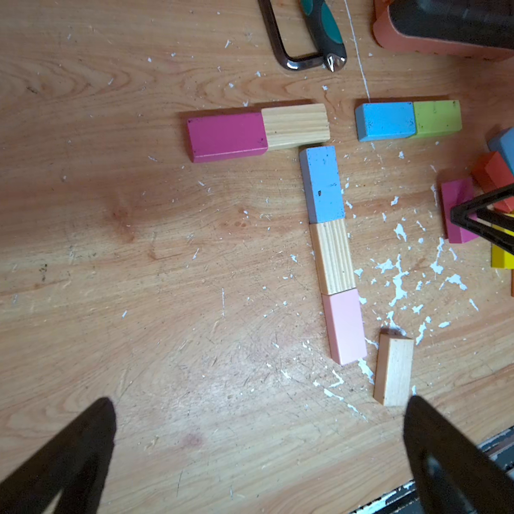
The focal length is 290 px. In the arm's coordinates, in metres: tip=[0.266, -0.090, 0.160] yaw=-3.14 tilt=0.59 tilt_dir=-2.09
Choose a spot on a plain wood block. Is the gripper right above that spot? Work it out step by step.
Plain wood block: at (295, 126)
Spot straight below the gripper: (203, 322)
Gap right in the picture ≈ 0.073 m
Gap up in the picture ≈ 0.152 m
Picture right, in the arm's axes = (cos(yaw), sin(yaw)) = (cos(-3.14), sin(-3.14)) = (-1.000, -0.002)
Picture up, in the arm's axes = (-sin(yaw), cos(yaw)) = (0.002, -1.000)
Move = gap right × picture right + gap up × picture up = 0.073 × (-1.000, -0.002) + 0.152 × (0.002, -1.000) = (-0.073, -0.152) m
Target = tip + move = (0.266, -0.090) + (-0.073, -0.152) = (0.193, -0.242) m
Distance to move = √((-0.073)² + (-0.152)²) = 0.169 m
Lined up (within 0.02 m)? 0.169 ≥ 0.02, so no
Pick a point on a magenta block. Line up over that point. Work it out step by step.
Magenta block: at (227, 135)
Spot straight below the gripper: (203, 322)
Gap right in the picture ≈ 0.015 m
Gap up in the picture ≈ 0.137 m
Picture right, in the arm's axes = (cos(yaw), sin(yaw)) = (cos(-3.14), sin(-3.14)) = (-1.000, -0.002)
Picture up, in the arm's axes = (-sin(yaw), cos(yaw)) = (0.002, -1.000)
Move = gap right × picture right + gap up × picture up = 0.015 × (-1.000, -0.002) + 0.137 × (0.002, -1.000) = (-0.015, -0.137) m
Target = tip + move = (0.266, -0.090) + (-0.015, -0.137) = (0.251, -0.227) m
Distance to move = √((-0.015)² + (-0.137)²) = 0.138 m
Lined up to begin with (within 0.02 m)? 0.138 ≥ 0.02, so no
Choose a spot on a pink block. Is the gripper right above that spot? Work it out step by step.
Pink block: at (345, 325)
Spot straight below the gripper: (203, 322)
Gap right in the picture ≈ 0.122 m
Gap up in the picture ≈ -0.007 m
Picture right, in the arm's axes = (cos(yaw), sin(yaw)) = (cos(-3.14), sin(-3.14)) = (-1.000, -0.002)
Picture up, in the arm's axes = (-sin(yaw), cos(yaw)) = (0.002, -1.000)
Move = gap right × picture right + gap up × picture up = 0.122 × (-1.000, -0.002) + (-0.007) × (0.002, -1.000) = (-0.122, 0.007) m
Target = tip + move = (0.266, -0.090) + (-0.122, 0.007) = (0.144, -0.083) m
Distance to move = √((-0.122)² + 0.007²) = 0.122 m
Lined up (within 0.02 m)? 0.122 ≥ 0.02, so no
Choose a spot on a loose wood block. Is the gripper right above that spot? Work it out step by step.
Loose wood block: at (393, 370)
Spot straight below the gripper: (203, 322)
Gap right in the picture ≈ 0.176 m
Gap up in the picture ≈ -0.051 m
Picture right, in the arm's axes = (cos(yaw), sin(yaw)) = (cos(-3.14), sin(-3.14)) = (-1.000, -0.002)
Picture up, in the arm's axes = (-sin(yaw), cos(yaw)) = (0.002, -1.000)
Move = gap right × picture right + gap up × picture up = 0.176 × (-1.000, -0.002) + (-0.051) × (0.002, -1.000) = (-0.176, 0.051) m
Target = tip + move = (0.266, -0.090) + (-0.176, 0.051) = (0.090, -0.039) m
Distance to move = √((-0.176)² + 0.051²) = 0.183 m
Lined up (within 0.02 m)? 0.183 ≥ 0.02, so no
